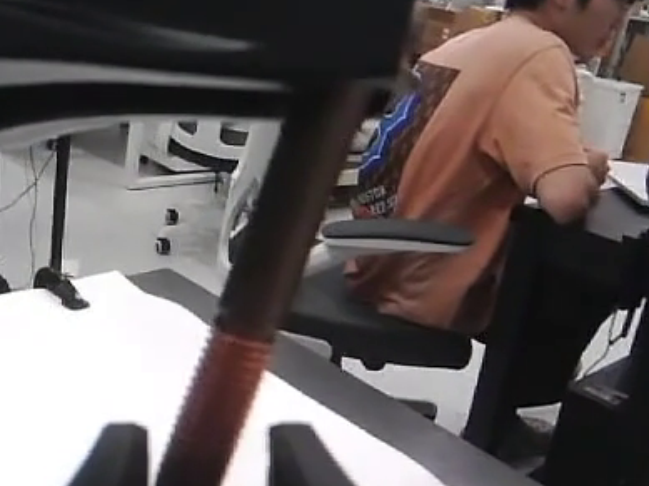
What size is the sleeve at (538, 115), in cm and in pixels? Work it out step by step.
Actual size ≈ 19.9 cm
Endpoints: (507, 84), (586, 163)
Size in pixels = √((586 − 507)² + (163 − 84)²) = 112 px
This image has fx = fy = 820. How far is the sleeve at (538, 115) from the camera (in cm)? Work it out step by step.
Depth = focal length × actual size / size in pixels = 820 × 19.9 / 112 = 145.7 cm
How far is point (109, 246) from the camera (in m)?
3.083
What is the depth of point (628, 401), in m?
1.562
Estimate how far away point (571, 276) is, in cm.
133.1
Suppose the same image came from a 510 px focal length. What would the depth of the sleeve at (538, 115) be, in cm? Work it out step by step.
Depth = focal length × actual size / size in pixels = 510 × 19.9 / 112 = 90.6 cm
